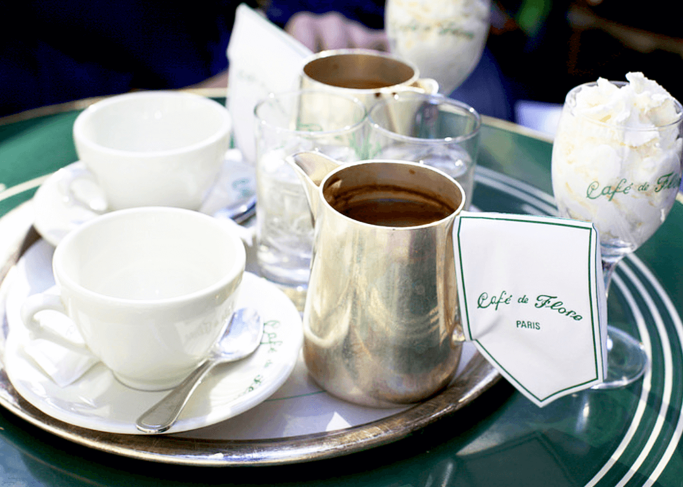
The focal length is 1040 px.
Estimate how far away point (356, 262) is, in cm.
49.1
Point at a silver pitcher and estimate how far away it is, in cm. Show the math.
Position in the image: (381, 281)
Edge pixels: (372, 160), (391, 406)
Size in pixels = √((391 - 372)² + (406 - 160)²) = 247 px
Physical size ≈ 12.0 cm
Distance = focal length · physical size / size in pixels = 1040 · 12.0 / 247 = 50.5 cm
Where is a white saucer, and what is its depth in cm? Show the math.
Position in the image: (76, 213)
Edge pixels: (35, 207), (254, 180)
Size in pixels = √((254 - 35)² + (207 - 180)²) = 221 px
Physical size ≈ 14.2 cm
Distance = focal length · physical size / size in pixels = 1040 · 14.2 / 221 = 66.8 cm
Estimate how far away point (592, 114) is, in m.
0.52
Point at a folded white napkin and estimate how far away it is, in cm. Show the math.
Position in the image: (258, 70)
Edge pixels: (245, 159), (267, 19)
Size in pixels = √((267 - 245)² + (159 - 19)²) = 142 px
Physical size ≈ 10.0 cm
Distance = focal length · physical size / size in pixels = 1040 · 10.0 / 142 = 73.2 cm
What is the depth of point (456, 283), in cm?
50.2
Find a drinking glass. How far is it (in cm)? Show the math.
Position in the image: (283, 182)
Edge pixels: (272, 281), (313, 90)
Size in pixels = √((313 - 272)² + (281 - 90)²) = 195 px
Physical size ≈ 11.7 cm
Distance = focal length · physical size / size in pixels = 1040 · 11.7 / 195 = 62.4 cm
